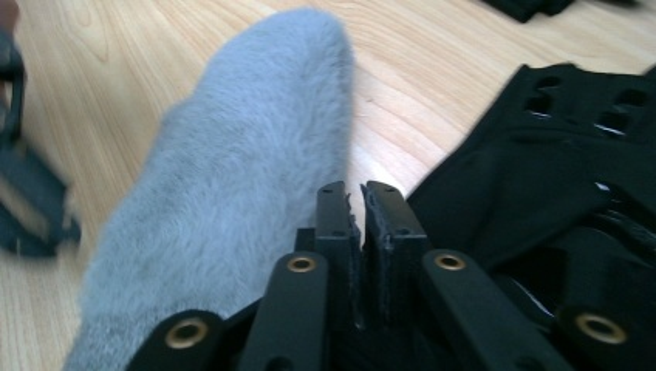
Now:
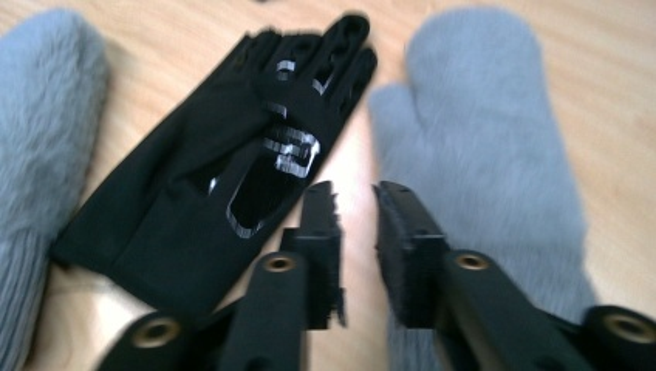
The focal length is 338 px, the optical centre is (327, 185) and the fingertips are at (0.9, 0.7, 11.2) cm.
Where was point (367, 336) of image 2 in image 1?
out of view
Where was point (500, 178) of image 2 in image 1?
out of view
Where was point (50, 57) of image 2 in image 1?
[316, 68]
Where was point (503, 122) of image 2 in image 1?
out of view
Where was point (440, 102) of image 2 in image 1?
out of view
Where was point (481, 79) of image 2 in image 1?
out of view
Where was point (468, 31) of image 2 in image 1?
out of view
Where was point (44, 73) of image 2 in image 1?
[311, 86]
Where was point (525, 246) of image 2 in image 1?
out of view
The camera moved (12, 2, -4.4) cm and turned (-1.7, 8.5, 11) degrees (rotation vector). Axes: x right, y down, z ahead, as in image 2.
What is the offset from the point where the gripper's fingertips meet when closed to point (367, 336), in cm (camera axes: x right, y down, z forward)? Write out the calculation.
Same point in image 1: out of view, so can't triangulate
Estimated depth ≈ 14.9 cm
Right of the camera = (x - centre x) × depth / focal length = (367 - 327) × 14.9 / 338 = 1.8 cm
Down from the camera = (y - centre y) × depth / focal length = (336 - 185) × 14.9 / 338 = 6.7 cm
From the fingertips = (right, down, depth) - fingertips = (1.8, 6.7, 14.9) - (0.9, 0.7, 11.2) = (0.9, 6.0, 3.7) cm
Between the fingers? no
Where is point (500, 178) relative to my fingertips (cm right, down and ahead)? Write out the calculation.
Same point in image 1: out of view, so can't triangulate
Estimated depth ≈ 17.0 cm
Right of the camera = (x - centre x) × depth / focal length = (500 - 327) × 17.0 / 338 = 8.7 cm
Down from the camera = (y - centre y) × depth / focal length = (178 - 185) × 17.0 / 338 = -0.4 cm
From the fingertips = (right, down, depth) - fingertips = (8.7, -0.4, 17.0) - (0.9, 0.7, 11.2) = (7.8, -1.1, 5.8) cm
Between the fingers? no
